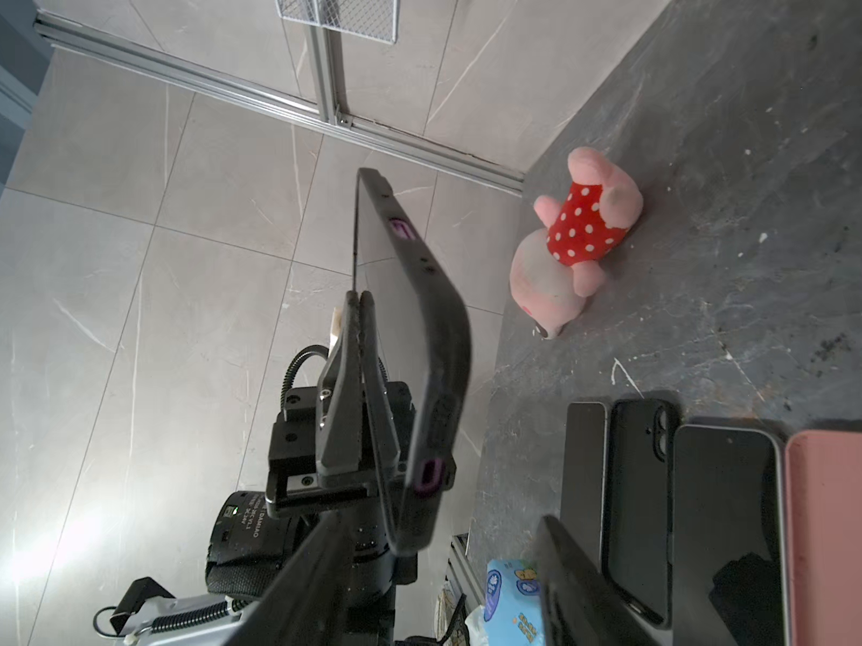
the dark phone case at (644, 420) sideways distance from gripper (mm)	168 right
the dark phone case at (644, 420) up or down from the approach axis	down
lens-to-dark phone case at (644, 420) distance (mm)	308
